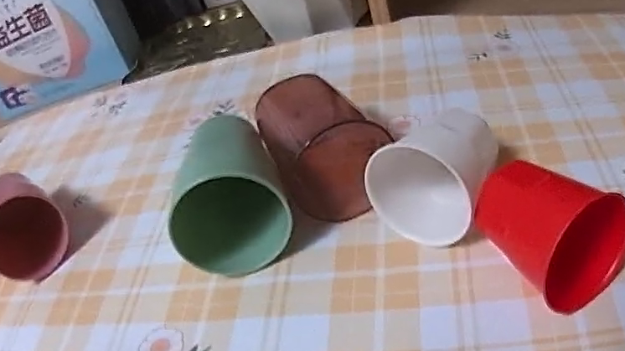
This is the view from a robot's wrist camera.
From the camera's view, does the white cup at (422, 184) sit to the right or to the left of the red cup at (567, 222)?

left

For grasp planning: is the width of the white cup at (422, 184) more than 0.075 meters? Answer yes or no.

No.

